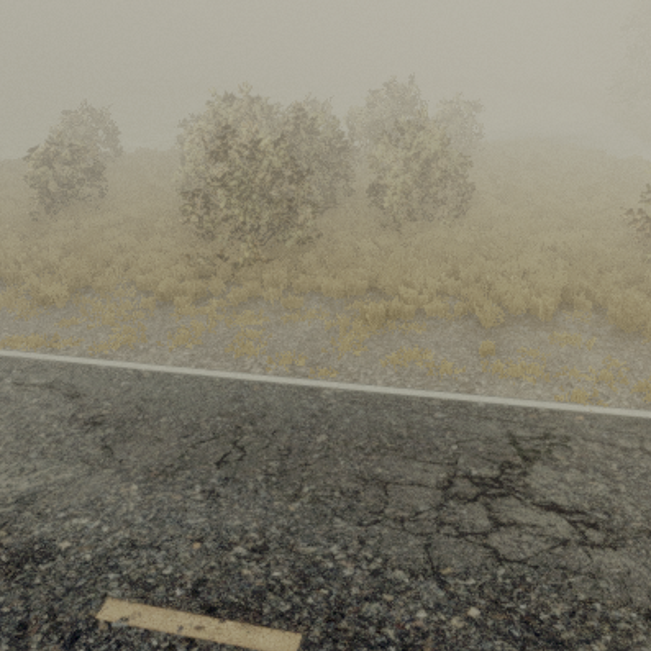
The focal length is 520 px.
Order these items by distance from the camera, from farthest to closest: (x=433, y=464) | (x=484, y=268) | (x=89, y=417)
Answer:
(x=484, y=268) > (x=89, y=417) > (x=433, y=464)

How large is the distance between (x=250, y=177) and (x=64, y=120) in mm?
15955

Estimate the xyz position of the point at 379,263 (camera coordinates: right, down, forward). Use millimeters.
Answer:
(1204, -1376, 11243)

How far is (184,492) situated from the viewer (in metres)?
6.13

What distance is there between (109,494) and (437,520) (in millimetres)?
3523

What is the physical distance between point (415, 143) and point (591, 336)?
24.2ft

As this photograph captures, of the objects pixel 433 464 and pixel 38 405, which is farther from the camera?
pixel 38 405

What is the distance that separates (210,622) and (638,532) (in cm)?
398

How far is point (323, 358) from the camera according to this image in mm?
8784

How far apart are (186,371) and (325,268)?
5.02m

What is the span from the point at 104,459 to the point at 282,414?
211 centimetres

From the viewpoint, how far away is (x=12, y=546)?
18.9 feet

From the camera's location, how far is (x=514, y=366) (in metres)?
7.94

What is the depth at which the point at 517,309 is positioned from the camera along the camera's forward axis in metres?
9.43

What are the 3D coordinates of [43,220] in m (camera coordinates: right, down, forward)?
(-8.33, -3.25, 16.80)

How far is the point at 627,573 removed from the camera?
4614 mm

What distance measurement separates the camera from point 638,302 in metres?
8.96

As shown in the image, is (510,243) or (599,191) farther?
(599,191)

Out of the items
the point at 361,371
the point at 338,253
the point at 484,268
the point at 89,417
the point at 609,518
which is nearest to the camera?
the point at 609,518

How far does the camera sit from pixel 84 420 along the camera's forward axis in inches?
296

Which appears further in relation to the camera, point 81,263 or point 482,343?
point 81,263

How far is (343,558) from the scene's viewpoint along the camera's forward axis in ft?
16.9
